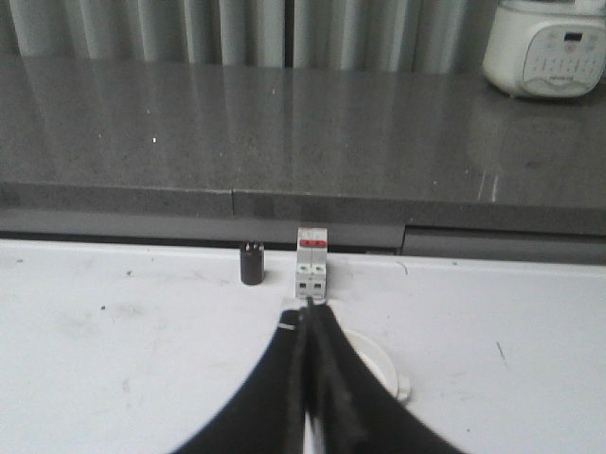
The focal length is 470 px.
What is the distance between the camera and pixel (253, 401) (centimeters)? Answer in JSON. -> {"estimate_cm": 7.4}
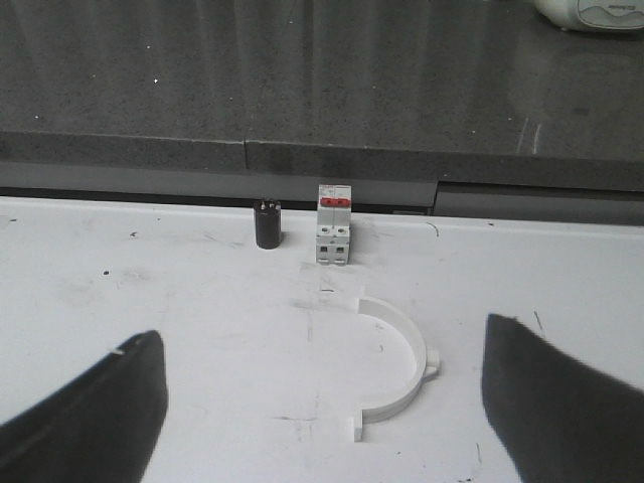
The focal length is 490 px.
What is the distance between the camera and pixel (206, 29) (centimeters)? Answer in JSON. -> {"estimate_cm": 83.3}
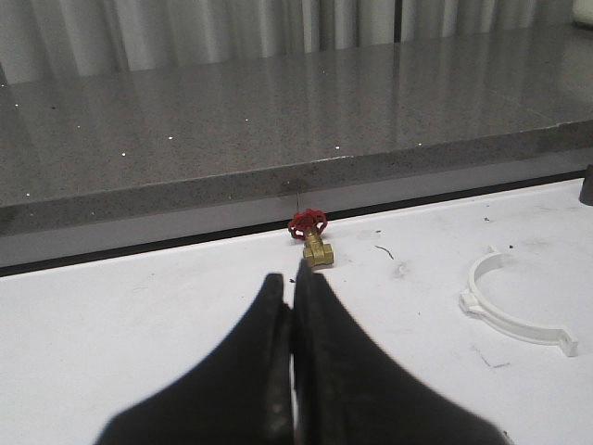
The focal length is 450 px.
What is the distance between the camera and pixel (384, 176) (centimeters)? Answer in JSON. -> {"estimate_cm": 62.4}
